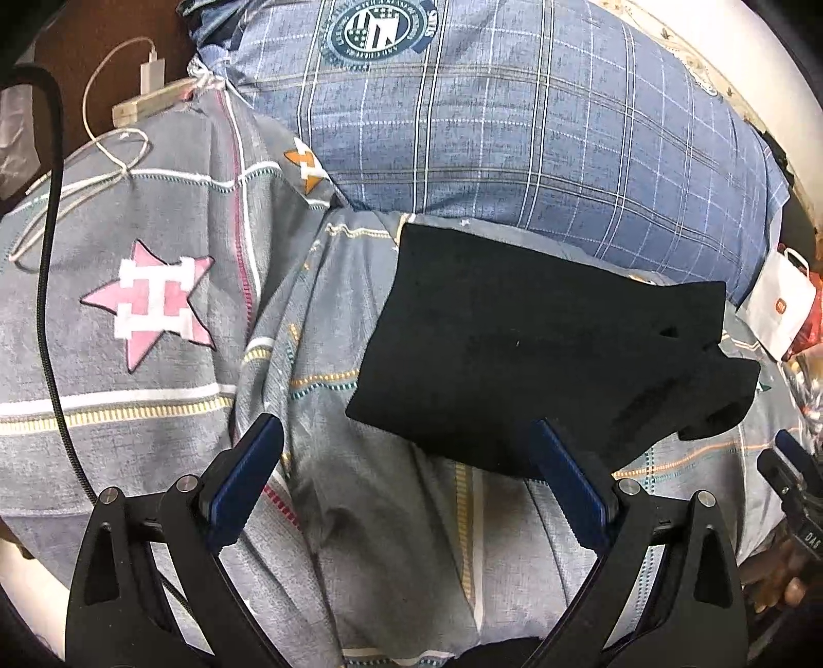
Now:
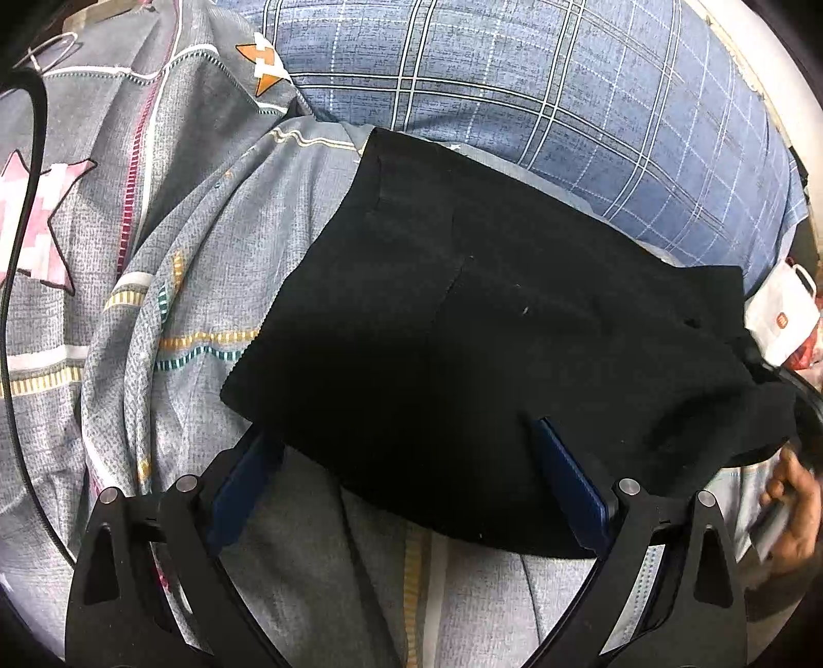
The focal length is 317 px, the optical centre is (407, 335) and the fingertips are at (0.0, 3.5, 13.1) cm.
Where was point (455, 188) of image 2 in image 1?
[467, 265]
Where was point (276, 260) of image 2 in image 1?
[356, 328]
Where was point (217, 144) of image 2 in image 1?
[288, 239]
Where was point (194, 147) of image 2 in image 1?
[276, 244]
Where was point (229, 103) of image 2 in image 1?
[292, 207]
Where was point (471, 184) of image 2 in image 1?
[477, 259]
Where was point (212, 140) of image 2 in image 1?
[284, 237]
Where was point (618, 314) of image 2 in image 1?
[602, 337]
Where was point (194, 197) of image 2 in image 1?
[287, 284]
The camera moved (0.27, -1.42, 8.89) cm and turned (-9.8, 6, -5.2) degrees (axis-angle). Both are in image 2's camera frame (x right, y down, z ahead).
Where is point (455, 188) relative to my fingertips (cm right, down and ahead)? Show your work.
Same point in image 1: (467, 265)
Lens distortion: too large to triangulate
Depth ≈ 19.5 cm
Right of the camera ≈ 3.3 cm
Down from the camera ≈ -9.9 cm
Offset = (right, down, depth) − fingertips = (3.3, -9.9, 19.5) − (0.0, 3.5, 13.1) = (3.3, -13.4, 6.4) cm
If I closed now, would that point be between the fingertips? no
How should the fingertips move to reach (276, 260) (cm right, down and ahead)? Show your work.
Same point in image 1: (356, 328)
Lens distortion: too large to triangulate
Depth ≈ 14.4 cm
Right of the camera ≈ -6.5 cm
Down from the camera ≈ -3.7 cm
Offset = (right, down, depth) − fingertips = (-6.5, -3.7, 14.4) − (0.0, 3.5, 13.1) = (-6.5, -7.2, 1.3) cm
If I closed now, would that point be between the fingertips? no
